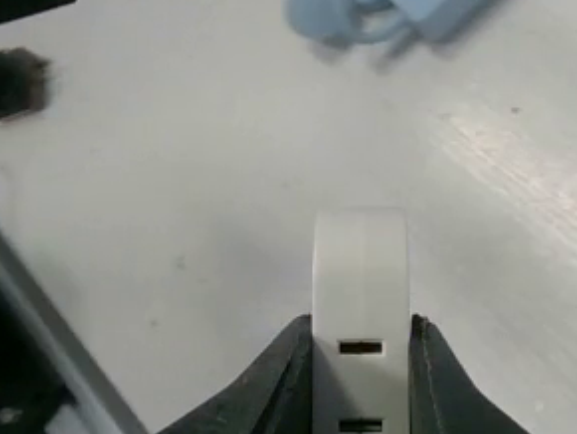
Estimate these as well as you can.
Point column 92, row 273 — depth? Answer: 532 millimeters or so.
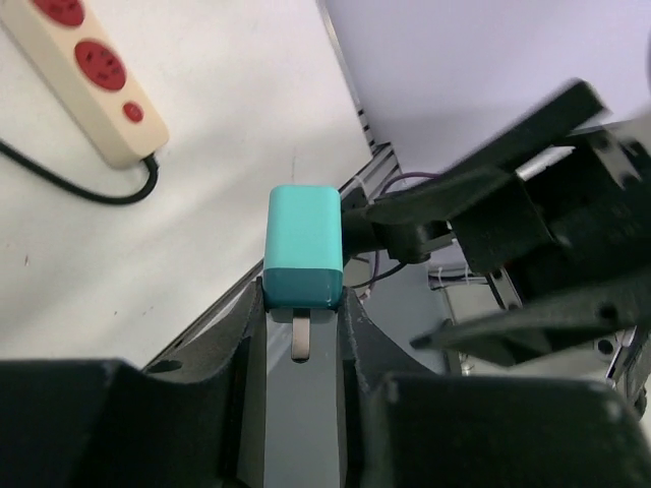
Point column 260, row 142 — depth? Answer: 456 millimeters or so.
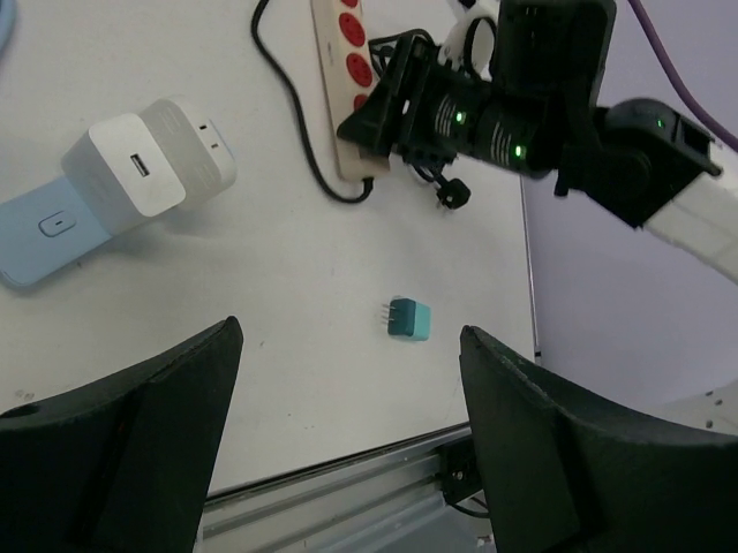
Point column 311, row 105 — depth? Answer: 456 millimeters or so.
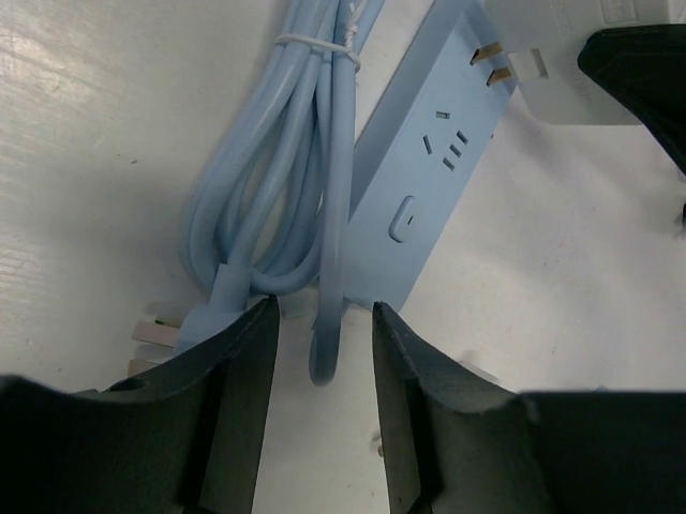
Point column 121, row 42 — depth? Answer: 124 millimeters or so.
